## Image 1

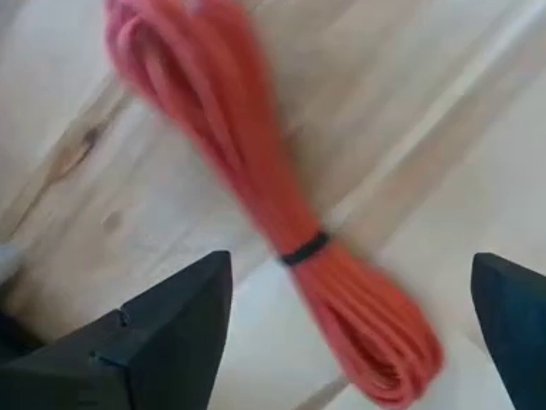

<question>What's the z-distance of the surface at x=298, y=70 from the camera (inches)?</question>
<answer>~5.6 inches</answer>
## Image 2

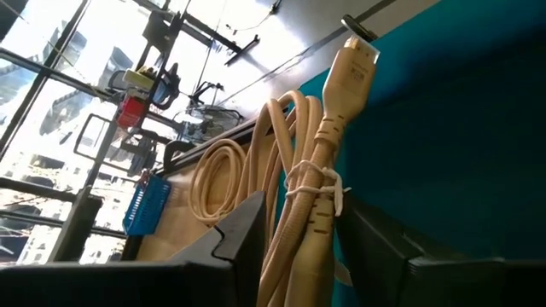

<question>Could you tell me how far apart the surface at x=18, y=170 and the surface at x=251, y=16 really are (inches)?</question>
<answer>~121.4 inches</answer>
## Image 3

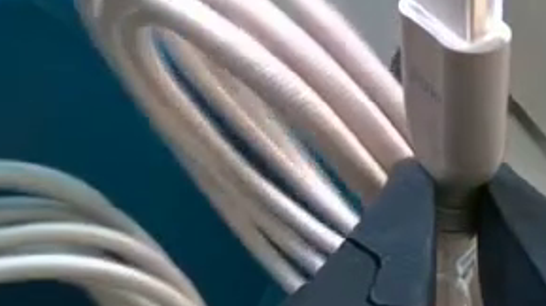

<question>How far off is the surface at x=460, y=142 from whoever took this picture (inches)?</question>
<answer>~3.5 inches</answer>
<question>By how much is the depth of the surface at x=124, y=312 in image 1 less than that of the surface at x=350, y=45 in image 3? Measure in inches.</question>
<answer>1.9 inches</answer>
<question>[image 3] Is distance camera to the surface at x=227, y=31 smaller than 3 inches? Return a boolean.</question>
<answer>false</answer>
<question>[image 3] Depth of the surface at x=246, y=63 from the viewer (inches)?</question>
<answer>~4.6 inches</answer>
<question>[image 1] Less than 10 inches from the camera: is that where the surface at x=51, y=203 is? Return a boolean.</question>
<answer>true</answer>
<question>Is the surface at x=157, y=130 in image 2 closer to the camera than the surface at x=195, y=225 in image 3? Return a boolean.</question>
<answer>false</answer>
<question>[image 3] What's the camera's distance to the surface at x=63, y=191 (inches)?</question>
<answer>~8.8 inches</answer>
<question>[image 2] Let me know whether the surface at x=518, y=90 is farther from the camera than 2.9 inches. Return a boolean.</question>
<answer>true</answer>
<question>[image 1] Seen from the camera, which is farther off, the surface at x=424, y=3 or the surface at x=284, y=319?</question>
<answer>the surface at x=284, y=319</answer>
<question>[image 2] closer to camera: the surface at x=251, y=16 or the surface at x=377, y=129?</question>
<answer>the surface at x=377, y=129</answer>
